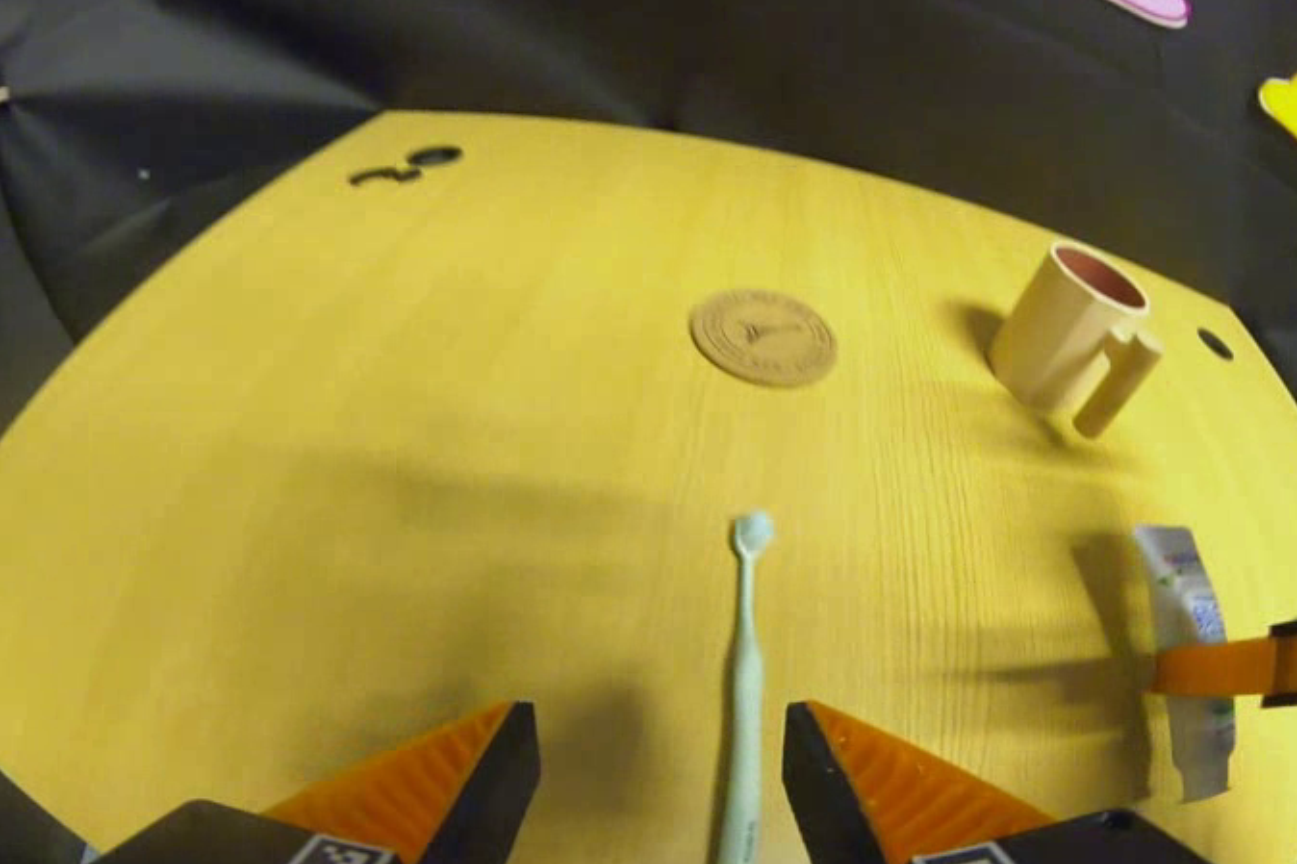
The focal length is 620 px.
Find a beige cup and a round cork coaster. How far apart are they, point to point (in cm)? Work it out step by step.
Beige cup: at (1080, 318), depth ≈ 29.3 cm
Round cork coaster: at (762, 337), depth ≈ 34.8 cm
Gap across the image ≈ 18.3 cm
Depth gap = 34.8 - 29.3 = 5.5 cm
Distance = sqrt(gap across the image^2 + depth gap^2) = sqrt(18.3^2 + 5.5^2) = 19.1 cm
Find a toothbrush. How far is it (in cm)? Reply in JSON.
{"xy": [755, 530], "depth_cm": 25.7}
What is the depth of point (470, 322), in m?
0.331
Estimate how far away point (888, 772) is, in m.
0.103
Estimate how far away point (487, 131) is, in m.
0.529
